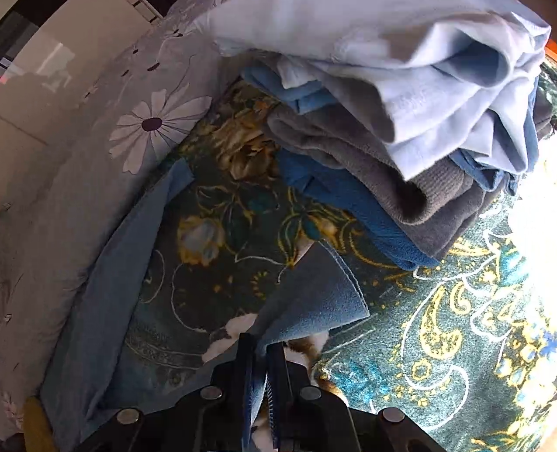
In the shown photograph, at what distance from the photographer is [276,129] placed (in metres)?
0.208

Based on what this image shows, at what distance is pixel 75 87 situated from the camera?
3.460ft

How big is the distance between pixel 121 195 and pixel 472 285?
496 mm

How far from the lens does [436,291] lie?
0.687 ft

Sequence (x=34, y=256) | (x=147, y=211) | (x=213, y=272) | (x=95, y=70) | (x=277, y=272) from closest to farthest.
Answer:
(x=277, y=272)
(x=213, y=272)
(x=147, y=211)
(x=34, y=256)
(x=95, y=70)

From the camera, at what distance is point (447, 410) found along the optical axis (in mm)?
161

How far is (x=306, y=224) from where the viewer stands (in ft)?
0.924

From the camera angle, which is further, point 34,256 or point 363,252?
point 34,256

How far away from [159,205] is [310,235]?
0.228 meters

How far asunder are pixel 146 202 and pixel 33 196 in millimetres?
851

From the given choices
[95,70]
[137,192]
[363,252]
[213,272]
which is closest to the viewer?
[363,252]

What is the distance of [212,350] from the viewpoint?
267 mm

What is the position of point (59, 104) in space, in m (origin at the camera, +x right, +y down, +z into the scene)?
(-1.203, -0.776, 1.034)

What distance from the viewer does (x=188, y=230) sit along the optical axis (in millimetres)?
347

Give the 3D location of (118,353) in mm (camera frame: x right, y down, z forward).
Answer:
(-246, 188, 323)

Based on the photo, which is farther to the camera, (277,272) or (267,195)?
(267,195)

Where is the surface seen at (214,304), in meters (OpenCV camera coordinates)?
(-0.073, 0.089, 0.289)

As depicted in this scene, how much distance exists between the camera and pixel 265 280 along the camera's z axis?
27.6cm

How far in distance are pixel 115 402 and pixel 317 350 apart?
34.0 centimetres

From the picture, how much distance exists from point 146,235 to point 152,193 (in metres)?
0.063

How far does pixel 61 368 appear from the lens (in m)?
0.374

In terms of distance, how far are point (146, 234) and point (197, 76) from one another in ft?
0.921

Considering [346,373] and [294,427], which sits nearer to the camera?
[294,427]
